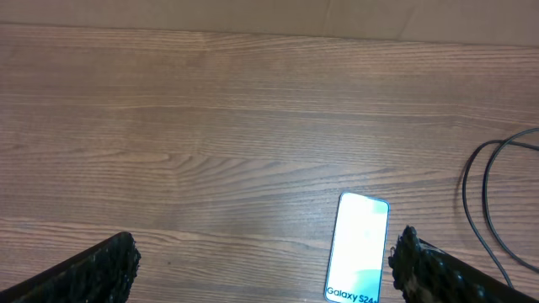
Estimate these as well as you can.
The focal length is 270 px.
I need to move sideways to line up with the phone at (356, 259), and the move is 5.0 in to the right.
The gripper's remaining advance to be level with the phone at (356, 259) is 8.6 in.
The gripper, to aim squarely at the phone at (356, 259), must move in the image down.
